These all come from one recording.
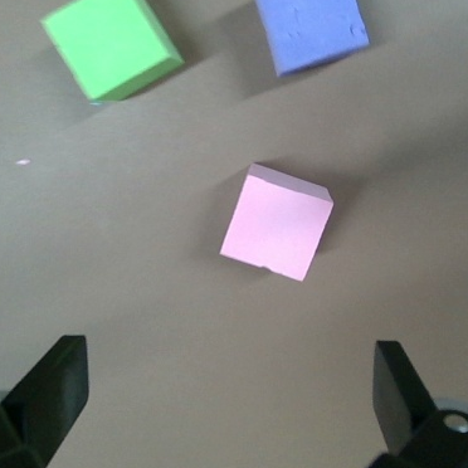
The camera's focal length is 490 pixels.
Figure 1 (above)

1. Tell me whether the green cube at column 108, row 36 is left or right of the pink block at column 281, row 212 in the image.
left
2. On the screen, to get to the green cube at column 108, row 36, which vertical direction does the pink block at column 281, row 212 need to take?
up
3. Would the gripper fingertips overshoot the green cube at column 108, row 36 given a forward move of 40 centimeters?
yes
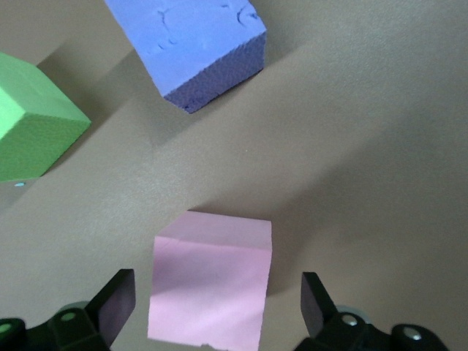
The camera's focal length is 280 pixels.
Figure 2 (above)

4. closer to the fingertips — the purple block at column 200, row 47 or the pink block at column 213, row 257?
pink block
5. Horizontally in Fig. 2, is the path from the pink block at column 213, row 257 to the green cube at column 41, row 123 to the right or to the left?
left
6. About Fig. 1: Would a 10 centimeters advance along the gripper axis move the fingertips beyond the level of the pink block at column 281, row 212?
no
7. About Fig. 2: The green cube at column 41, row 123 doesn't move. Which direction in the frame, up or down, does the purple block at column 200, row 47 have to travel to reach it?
down
